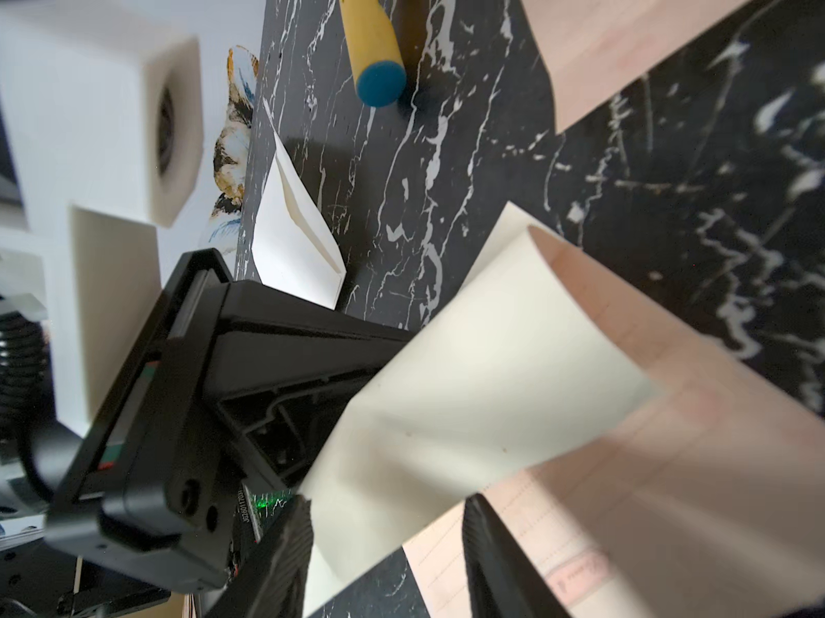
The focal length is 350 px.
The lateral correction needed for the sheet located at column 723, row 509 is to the right.
